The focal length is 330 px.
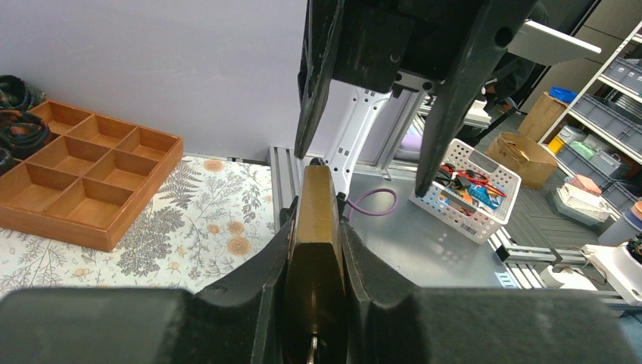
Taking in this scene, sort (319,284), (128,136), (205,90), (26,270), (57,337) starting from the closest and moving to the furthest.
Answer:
(57,337), (319,284), (26,270), (128,136), (205,90)

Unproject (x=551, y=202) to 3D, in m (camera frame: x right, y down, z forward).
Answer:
(2.065, 0.149, 2.908)

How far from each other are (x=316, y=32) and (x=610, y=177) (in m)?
4.115

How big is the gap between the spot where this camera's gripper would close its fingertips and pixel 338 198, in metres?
0.323

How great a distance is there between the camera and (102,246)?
1.532ft

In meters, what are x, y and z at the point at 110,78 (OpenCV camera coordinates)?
(-0.414, -0.208, 0.627)

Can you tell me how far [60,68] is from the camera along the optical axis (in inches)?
23.62

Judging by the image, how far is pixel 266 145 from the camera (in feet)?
2.609

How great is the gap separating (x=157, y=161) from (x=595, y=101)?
170.81 inches

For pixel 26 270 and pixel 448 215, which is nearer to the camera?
pixel 26 270

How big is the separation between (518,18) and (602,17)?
534.8 centimetres

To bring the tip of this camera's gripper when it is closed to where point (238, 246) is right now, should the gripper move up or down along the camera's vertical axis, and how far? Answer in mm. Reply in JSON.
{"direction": "down", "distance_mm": 83}

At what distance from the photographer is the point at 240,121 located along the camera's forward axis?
2.426ft

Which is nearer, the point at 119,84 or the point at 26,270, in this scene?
the point at 26,270

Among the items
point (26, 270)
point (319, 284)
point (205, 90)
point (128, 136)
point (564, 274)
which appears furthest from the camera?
point (564, 274)

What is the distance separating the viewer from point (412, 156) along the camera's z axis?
0.942 meters

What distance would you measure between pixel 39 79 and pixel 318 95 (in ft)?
2.329

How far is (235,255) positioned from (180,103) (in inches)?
14.19

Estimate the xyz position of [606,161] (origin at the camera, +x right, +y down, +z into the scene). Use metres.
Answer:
(2.834, -0.242, 3.210)

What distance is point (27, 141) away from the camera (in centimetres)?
50.4

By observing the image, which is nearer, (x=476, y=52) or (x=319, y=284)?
(x=319, y=284)

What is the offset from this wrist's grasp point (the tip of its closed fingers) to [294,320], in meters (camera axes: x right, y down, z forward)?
(-0.005, 0.014, -0.071)

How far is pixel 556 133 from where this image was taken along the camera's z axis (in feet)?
12.557

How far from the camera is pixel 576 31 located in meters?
4.104

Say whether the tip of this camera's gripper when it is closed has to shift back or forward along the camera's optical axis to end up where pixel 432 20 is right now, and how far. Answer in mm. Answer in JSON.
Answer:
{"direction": "forward", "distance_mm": 22}

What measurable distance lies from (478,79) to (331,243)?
122 mm

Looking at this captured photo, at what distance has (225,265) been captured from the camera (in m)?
0.516
